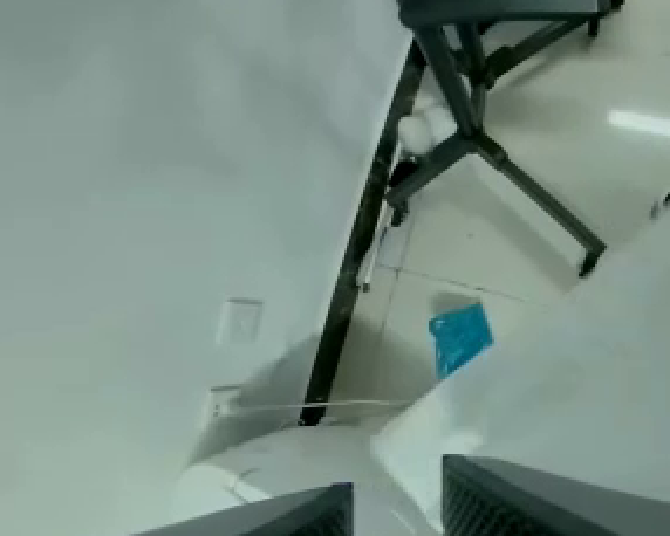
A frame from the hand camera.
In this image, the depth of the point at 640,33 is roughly 69.0 cm.
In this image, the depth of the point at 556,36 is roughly 73.4 cm.
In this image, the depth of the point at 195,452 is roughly 65.3 cm.
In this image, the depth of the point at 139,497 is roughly 55.6 cm.
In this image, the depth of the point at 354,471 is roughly 62.5 cm.
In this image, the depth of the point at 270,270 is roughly 75.0 cm.
